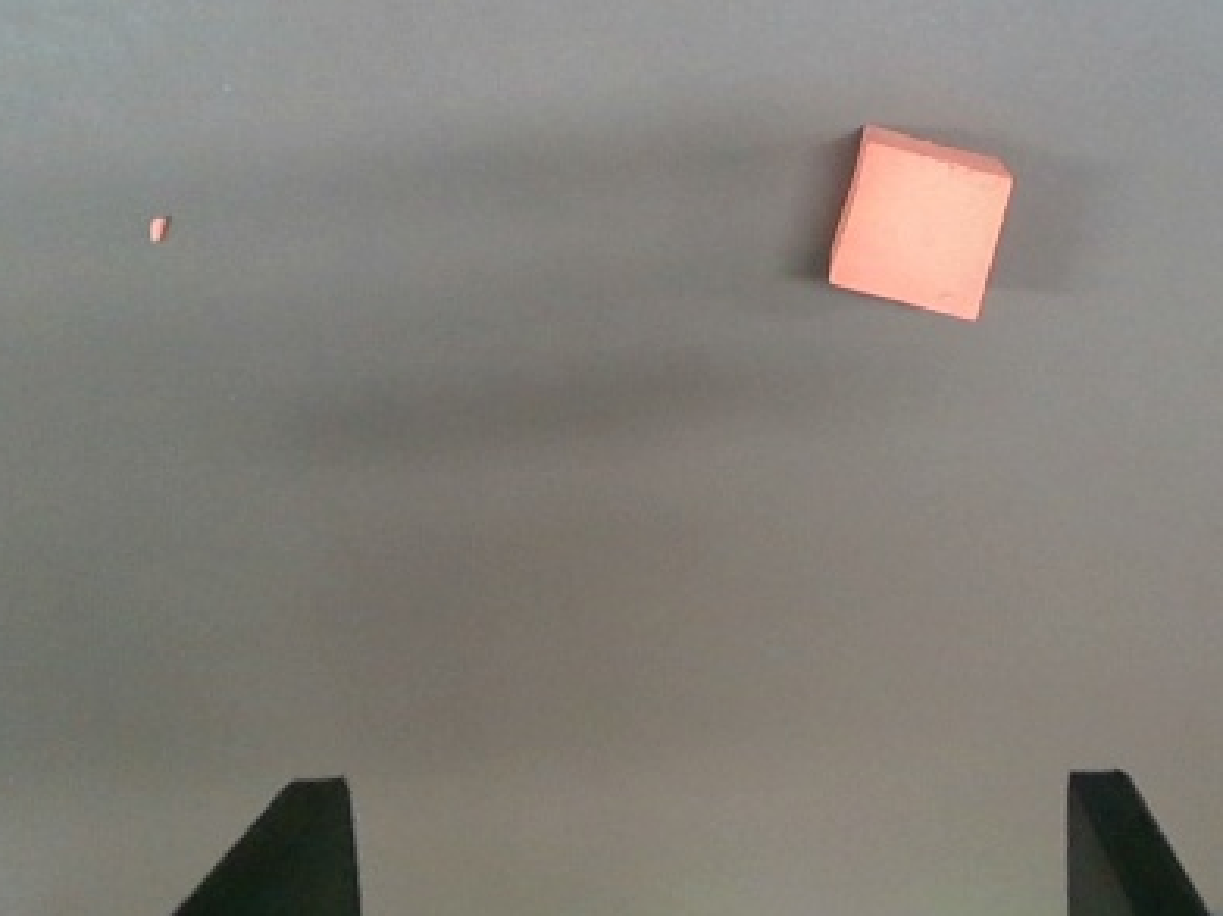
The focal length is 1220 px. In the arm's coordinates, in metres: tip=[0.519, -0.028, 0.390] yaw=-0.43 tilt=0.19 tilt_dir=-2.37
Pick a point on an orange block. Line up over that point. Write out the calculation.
Orange block: at (918, 223)
Where the gripper would land: (821, 224)
Gap right in the image: about 0.040 m
Gap up in the image: about 0.013 m
Image right, in the arm's axes = (cos(yaw), sin(yaw)) = (cos(-0.43), sin(-0.43)) = (0.909, -0.417)
Image up, in the arm's axes = (-sin(yaw), cos(yaw)) = (0.417, 0.909)
Move = gap right * image right + gap up * image up = 0.040 * (0.909, -0.417) + 0.013 * (0.417, 0.909) = (0.042, -0.005) m
Goal = tip + move = (0.519, -0.028) + (0.042, -0.005) = (0.561, -0.033) m
Distance to move = sqrt(0.042^2 + (-0.005)^2) = 0.042 m
Lined up to begin with (within 0.02 m)? 0.042 >= 0.02, so no
